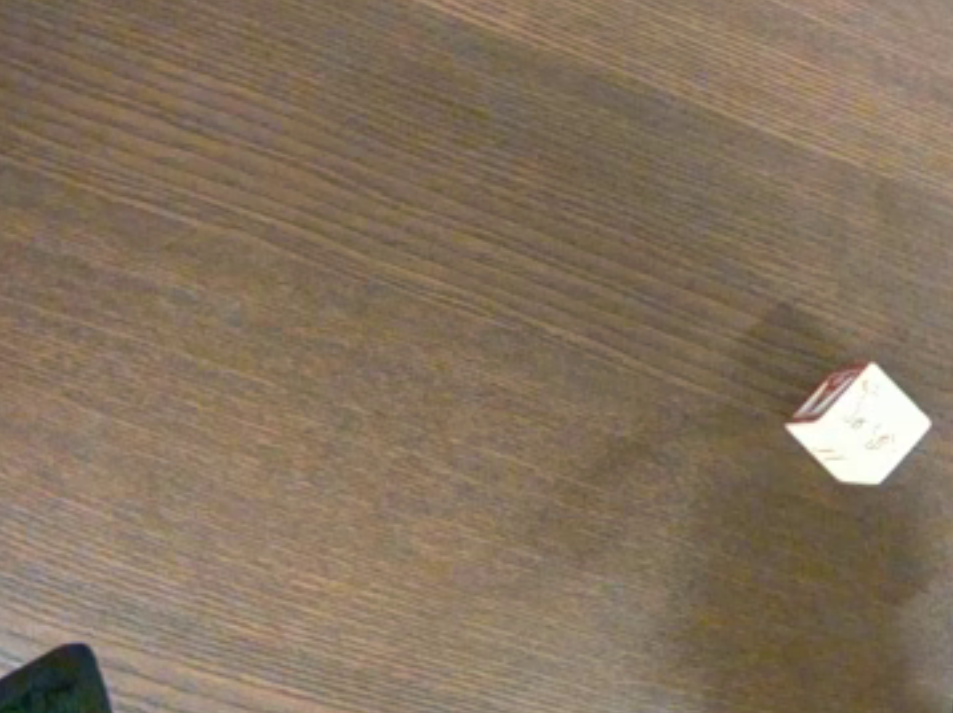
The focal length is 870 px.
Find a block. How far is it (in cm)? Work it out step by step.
Pixel: (861, 424)
Endpoints: (819, 385), (898, 464)
Size in pixels = √((898 − 819)² + (464 − 385)²) = 112 px
Actual size ≈ 3.8 cm
Distance from the camera = focal length × actual size / size in pixels = 870 × 3.8 / 112 = 29.5 cm
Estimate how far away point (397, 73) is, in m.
0.32
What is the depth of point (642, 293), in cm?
32.0
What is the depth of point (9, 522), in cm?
28.8
